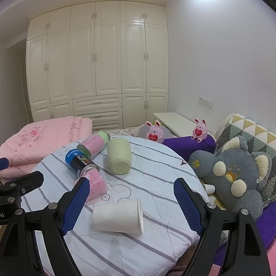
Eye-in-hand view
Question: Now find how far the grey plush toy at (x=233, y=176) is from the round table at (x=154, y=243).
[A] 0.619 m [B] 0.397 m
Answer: A

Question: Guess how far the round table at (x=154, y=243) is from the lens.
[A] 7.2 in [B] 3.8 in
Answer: A

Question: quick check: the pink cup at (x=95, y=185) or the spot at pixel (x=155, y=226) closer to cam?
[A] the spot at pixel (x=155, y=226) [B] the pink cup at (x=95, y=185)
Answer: A

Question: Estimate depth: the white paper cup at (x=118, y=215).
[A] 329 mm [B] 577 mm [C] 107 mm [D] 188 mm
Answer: D

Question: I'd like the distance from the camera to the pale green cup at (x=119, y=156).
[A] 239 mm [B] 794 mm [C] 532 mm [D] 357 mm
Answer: D

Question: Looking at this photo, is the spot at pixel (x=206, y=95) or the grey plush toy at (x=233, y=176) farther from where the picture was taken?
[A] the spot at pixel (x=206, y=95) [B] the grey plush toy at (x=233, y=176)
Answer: A

